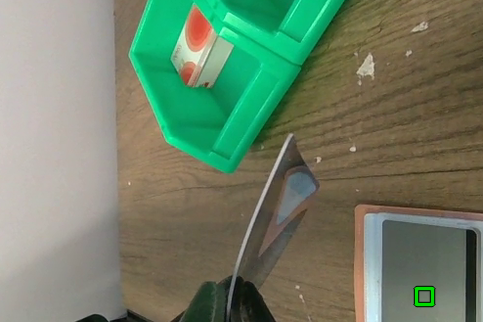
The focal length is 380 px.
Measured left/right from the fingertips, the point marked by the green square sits 12 centimeters right.
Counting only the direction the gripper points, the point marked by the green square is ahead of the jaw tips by 10 centimeters.
